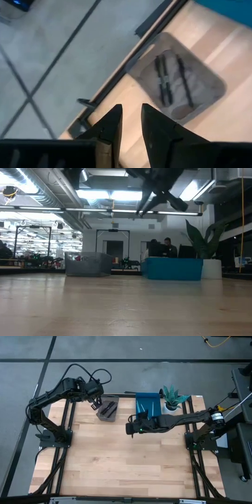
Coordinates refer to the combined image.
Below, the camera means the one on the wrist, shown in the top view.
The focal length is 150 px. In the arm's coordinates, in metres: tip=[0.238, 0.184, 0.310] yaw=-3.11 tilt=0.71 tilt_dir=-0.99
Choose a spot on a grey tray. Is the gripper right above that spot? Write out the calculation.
Grey tray: at (179, 79)
Going straight down, the gripper lands at: (173, 119)
Offset right in the image ~ 0.025 m
Offset up in the image ~ 0.103 m
Image right, in the arm's axes = (cos(yaw), sin(yaw)) = (cos(-3.11), sin(-3.11)) = (-1.000, -0.032)
Image up, in the arm's axes = (-sin(yaw), cos(yaw)) = (0.032, -1.000)
Move = offset right * image right + offset up * image up = 0.025 * (-1.000, -0.032) + 0.103 * (0.032, -1.000) = (-0.022, -0.104) m
New position = tip + move = (0.238, 0.184) + (-0.022, -0.104) = (0.216, 0.080) m
Distance to move = sqrt((-0.022)**2 + (-0.104)**2) = 0.106 m
Lined up (within 0.02 m)? 0.106 >= 0.02, so no
